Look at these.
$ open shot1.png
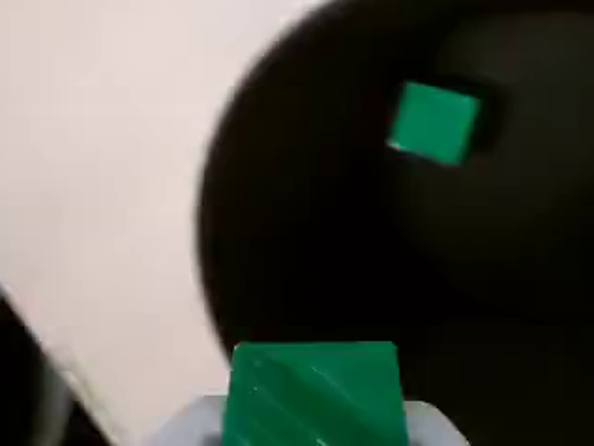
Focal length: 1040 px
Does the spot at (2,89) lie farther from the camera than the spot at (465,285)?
Yes.
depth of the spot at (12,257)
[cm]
38.2 cm.
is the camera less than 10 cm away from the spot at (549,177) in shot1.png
No.
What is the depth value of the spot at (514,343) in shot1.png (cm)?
27.3 cm.
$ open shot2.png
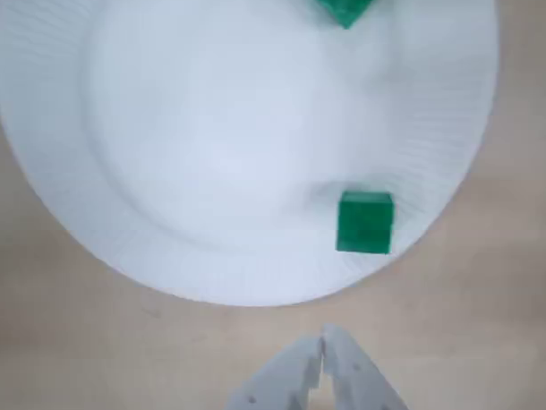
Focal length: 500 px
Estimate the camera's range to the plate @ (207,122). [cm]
18.1 cm.
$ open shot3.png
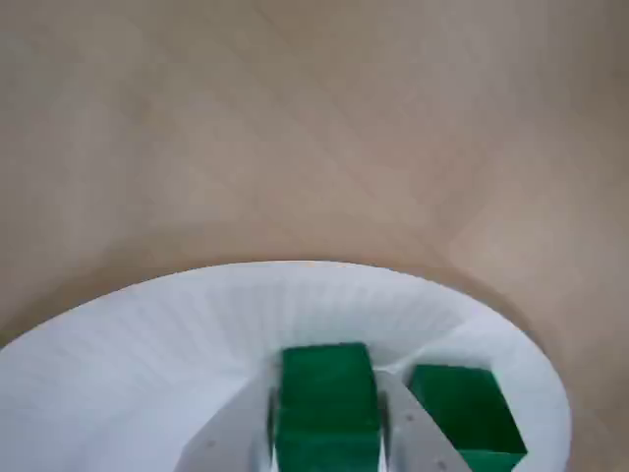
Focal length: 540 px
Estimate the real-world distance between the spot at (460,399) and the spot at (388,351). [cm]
2.3 cm.
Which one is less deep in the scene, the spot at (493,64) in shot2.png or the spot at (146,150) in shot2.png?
The spot at (493,64) in shot2.png.
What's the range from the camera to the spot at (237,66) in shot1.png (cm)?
30.5 cm.
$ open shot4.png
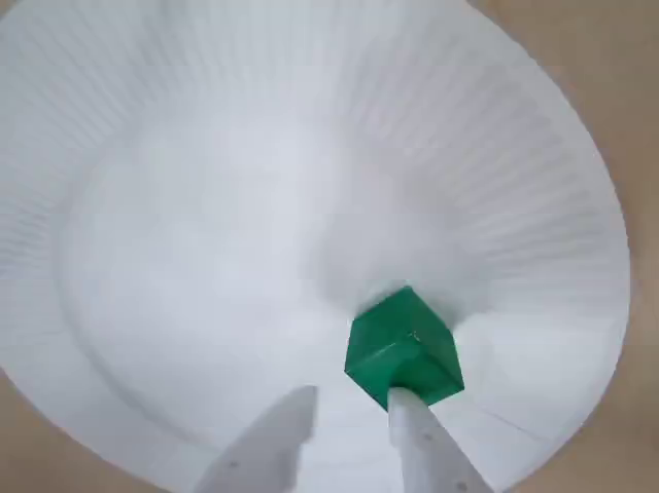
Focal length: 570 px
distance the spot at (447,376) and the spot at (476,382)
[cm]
3.5 cm.
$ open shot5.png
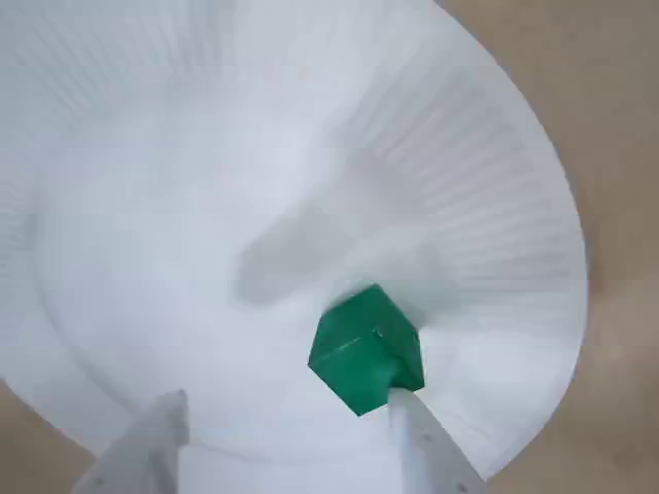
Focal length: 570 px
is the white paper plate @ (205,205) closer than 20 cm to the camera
Yes.
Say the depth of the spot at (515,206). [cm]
12.3 cm.
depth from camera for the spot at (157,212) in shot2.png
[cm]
19.8 cm.
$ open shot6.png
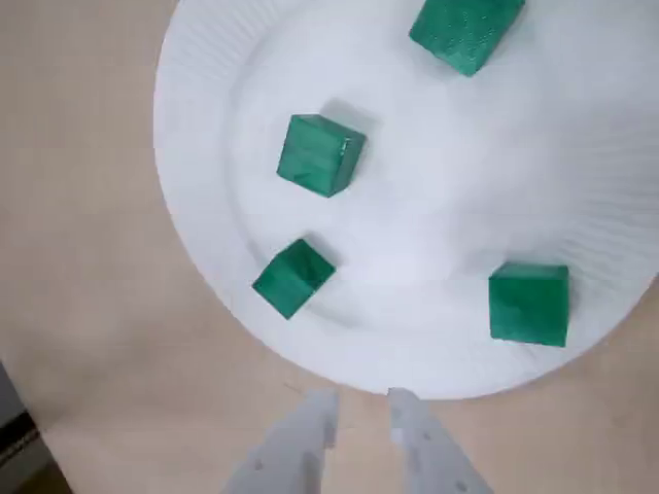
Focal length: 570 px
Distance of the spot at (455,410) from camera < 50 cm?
Yes.
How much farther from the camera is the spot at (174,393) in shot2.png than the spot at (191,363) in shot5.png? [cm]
11.0 cm.
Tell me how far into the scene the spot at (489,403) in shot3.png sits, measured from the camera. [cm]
13.3 cm.
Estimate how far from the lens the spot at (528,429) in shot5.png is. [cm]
14.9 cm.
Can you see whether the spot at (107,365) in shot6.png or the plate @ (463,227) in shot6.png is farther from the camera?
The spot at (107,365) in shot6.png.
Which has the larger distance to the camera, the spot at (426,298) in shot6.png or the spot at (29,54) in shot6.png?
The spot at (29,54) in shot6.png.
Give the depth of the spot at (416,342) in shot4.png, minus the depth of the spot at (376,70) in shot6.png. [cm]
-5.9 cm.
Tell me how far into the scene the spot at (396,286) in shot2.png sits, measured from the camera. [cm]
20.4 cm.
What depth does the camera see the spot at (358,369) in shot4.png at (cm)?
12.3 cm.
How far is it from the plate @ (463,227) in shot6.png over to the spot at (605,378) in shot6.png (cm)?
8.0 cm.
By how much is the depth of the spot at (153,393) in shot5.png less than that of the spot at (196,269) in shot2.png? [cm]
4.1 cm.
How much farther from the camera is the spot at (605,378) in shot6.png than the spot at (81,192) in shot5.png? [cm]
5.5 cm.
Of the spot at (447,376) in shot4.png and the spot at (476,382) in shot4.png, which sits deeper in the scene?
The spot at (476,382) in shot4.png.
